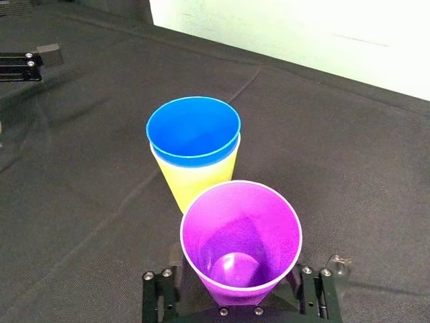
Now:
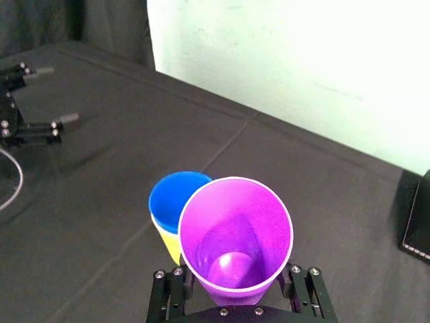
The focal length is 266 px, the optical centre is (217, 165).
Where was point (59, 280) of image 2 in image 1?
[47, 240]
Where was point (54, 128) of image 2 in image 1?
[30, 58]
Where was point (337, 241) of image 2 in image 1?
[380, 187]
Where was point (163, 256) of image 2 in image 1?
[170, 209]
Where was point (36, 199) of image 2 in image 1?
[22, 156]
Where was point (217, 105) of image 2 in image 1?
[225, 53]
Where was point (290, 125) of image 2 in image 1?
[310, 69]
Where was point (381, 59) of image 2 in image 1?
out of view
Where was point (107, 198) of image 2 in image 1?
[103, 151]
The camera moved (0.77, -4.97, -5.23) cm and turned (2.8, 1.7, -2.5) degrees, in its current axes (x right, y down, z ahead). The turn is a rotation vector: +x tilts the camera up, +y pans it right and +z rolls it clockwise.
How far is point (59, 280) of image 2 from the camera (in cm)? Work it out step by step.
Same point in image 1: (47, 240)
Lens distortion: small
Without the rotation = (47, 240) rotated by (-2.8, -1.7, 2.5) degrees = (30, 248)
Parallax in y = 248 - 280 = -32 px
Pixels from centre = 248 - 165 = 83 px
Depth = (focal length × move down - pixels from centre × move ahead) / parallax = (266 × (-4.97) - 83 × (-5.23)) / (-32) = (-1322.02 - (-434.09)) / (-32) = -887.93 / (-32) = 27.7 cm
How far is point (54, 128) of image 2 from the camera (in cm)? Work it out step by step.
Same point in image 1: (30, 58)
Lens distortion: small
Without the rotation = (30, 58) rotated by (-2.8, -1.7, 2.5) degrees = (26, 63)
Parallax in y = 63 - 128 = -65 px
Pixels from centre = 63 - 165 = -102 px
Depth = (focal length × move down - pixels from centre × move ahead) / parallax = (266 × (-4.97) - (-102) × (-5.23)) / (-65) = (-1322.02 - 533.46) / (-65) = -1855.48 / (-65) = 28.5 cm
